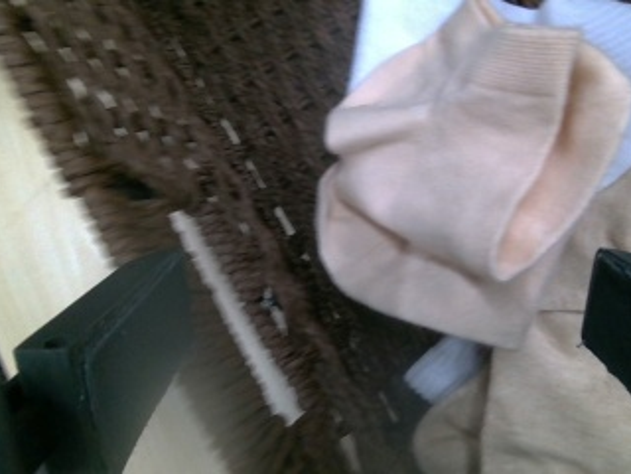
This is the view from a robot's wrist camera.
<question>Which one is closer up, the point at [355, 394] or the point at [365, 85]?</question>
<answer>point at [355, 394]</answer>
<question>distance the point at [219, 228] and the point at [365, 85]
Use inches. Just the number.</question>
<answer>3.6</answer>
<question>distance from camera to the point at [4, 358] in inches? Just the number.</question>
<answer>9.6</answer>
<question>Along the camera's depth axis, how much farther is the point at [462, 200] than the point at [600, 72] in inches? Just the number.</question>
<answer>1.0</answer>
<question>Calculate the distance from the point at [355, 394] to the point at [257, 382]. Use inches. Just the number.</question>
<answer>2.1</answer>
